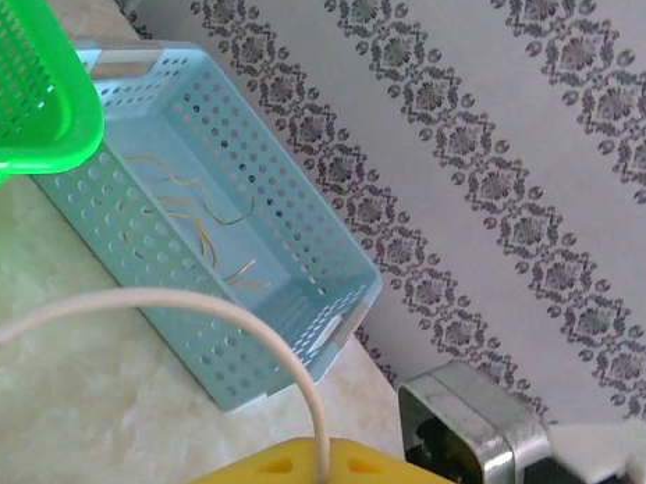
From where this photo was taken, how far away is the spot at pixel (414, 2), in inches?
22.9
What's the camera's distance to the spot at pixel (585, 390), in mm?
601
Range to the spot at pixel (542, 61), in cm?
54.6
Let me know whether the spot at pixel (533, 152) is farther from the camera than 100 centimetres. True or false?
False.
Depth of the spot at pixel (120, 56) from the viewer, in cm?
43.5
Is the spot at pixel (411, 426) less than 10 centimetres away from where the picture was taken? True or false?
False.
